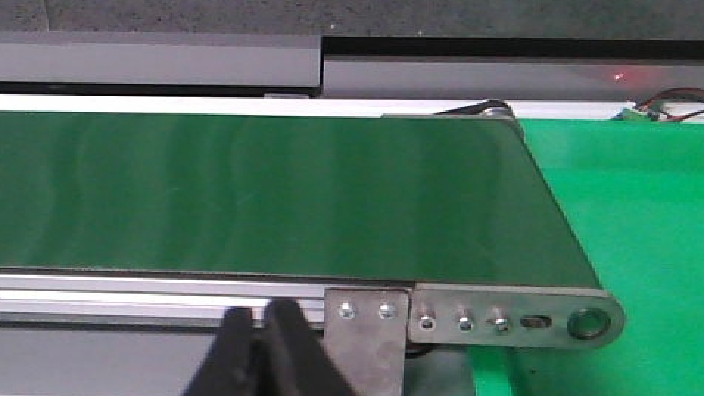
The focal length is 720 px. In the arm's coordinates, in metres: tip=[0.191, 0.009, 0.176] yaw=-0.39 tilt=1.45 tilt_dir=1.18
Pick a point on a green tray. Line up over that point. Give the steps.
Green tray: at (629, 268)
Where the gripper would land: below the picture
Gap right in the picture: about 0.204 m
Gap up in the picture: about 0.246 m
Picture right, in the arm's axes = (cos(yaw), sin(yaw)) = (cos(-0.39), sin(-0.39)) = (0.925, -0.380)
Picture up, in the arm's axes = (-sin(yaw), cos(yaw)) = (0.380, 0.925)
Move = gap right * picture right + gap up * picture up = 0.204 * (0.925, -0.380) + 0.246 * (0.380, 0.925) = (0.282, 0.150) m
Goal = tip + move = (0.191, 0.009) + (0.282, 0.150) = (0.473, 0.159) m
Length of the move = sqrt(0.282^2 + 0.150^2) = 0.319 m
Lined up already (within 0.02 m)? 0.319 >= 0.02, so no
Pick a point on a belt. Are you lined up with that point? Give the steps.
Belt: at (159, 195)
Where the gripper would land: below the picture
Gap right in the picture: about -0.051 m
Gap up in the picture: about 0.216 m
Picture right, in the arm's axes = (cos(yaw), sin(yaw)) = (cos(-0.39), sin(-0.39)) = (0.925, -0.380)
Picture up, in the arm's axes = (-sin(yaw), cos(yaw)) = (0.380, 0.925)
Move = gap right * picture right + gap up * picture up = -0.051 * (0.925, -0.380) + 0.216 * (0.380, 0.925) = (0.035, 0.219) m
Goal = tip + move = (0.191, 0.009) + (0.035, 0.219) = (0.226, 0.228) m
Length of the move = sqrt(0.035^2 + 0.219^2) = 0.222 m
Lined up (within 0.02 m)? 0.222 >= 0.02, so no
